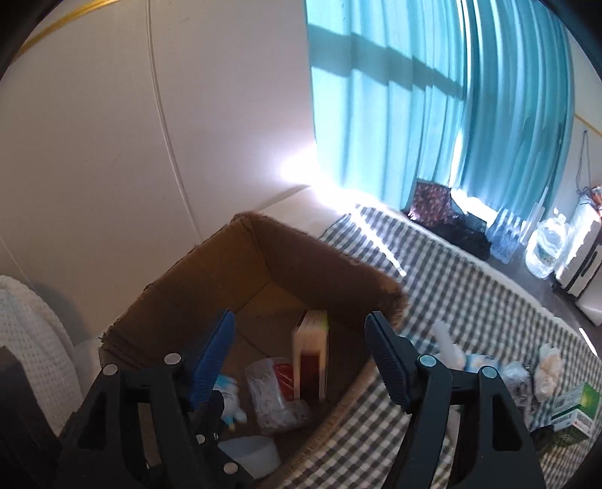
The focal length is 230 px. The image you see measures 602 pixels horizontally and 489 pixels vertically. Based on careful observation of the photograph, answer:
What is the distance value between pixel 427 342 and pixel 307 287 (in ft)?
0.62

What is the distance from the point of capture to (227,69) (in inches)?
11.61

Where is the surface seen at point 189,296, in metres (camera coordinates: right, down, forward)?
(-0.140, 0.055, 0.260)

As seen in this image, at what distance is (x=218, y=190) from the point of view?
1.372 feet

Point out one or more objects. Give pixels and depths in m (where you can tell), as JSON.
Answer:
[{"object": "checked cloth", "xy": [452, 286], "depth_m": 0.322}, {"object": "green carton", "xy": [576, 410]}]

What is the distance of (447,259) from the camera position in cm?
35.1

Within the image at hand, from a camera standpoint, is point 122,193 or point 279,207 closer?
point 122,193

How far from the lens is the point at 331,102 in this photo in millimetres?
596

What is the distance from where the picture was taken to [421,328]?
0.951 ft

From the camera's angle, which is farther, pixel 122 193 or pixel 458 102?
pixel 458 102

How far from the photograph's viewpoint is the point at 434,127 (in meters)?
1.11

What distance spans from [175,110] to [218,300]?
1.017ft

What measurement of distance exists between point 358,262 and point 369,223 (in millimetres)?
262

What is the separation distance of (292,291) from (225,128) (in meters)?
0.31

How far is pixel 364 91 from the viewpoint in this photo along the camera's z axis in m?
0.64

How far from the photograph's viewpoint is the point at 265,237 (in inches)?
11.28

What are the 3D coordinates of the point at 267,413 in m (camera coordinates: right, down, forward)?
(-0.035, 0.163, 0.190)

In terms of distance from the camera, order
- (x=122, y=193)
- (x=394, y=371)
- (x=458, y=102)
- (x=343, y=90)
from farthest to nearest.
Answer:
(x=458, y=102) > (x=343, y=90) > (x=122, y=193) > (x=394, y=371)
